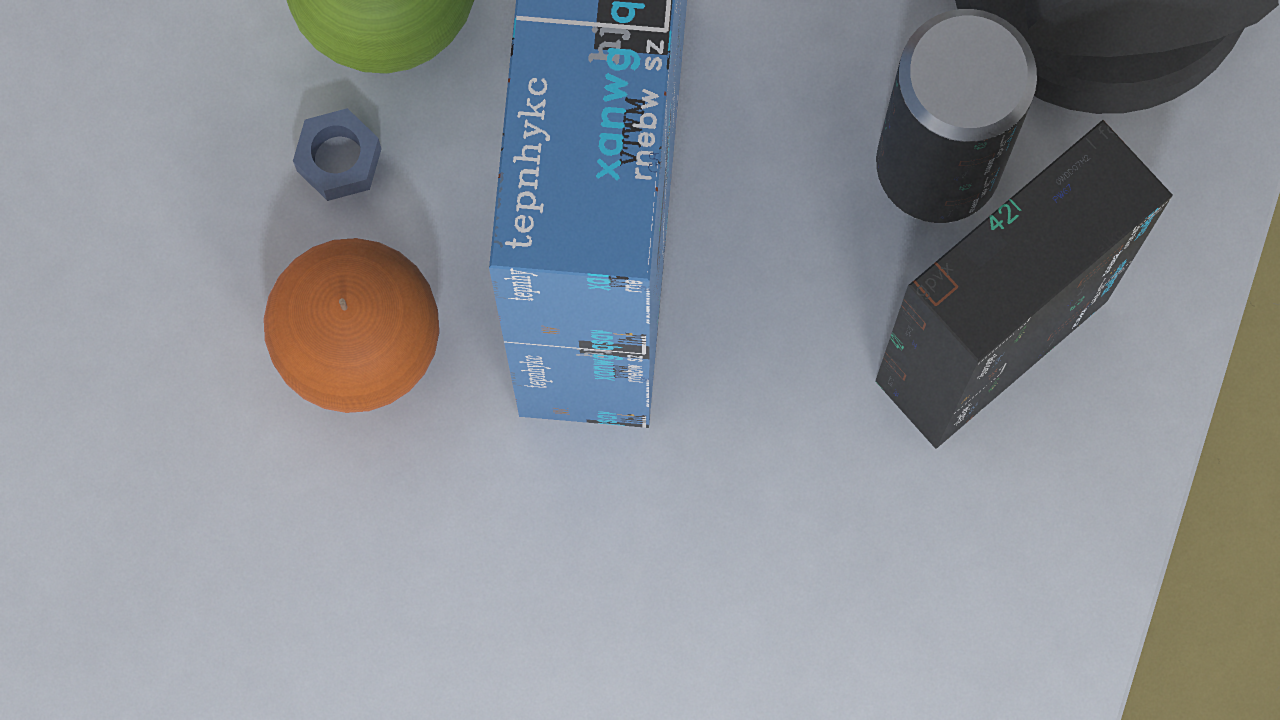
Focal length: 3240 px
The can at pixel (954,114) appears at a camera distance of 123 cm.
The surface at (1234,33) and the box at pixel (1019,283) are 23 cm apart.
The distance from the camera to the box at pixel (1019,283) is 118 cm.
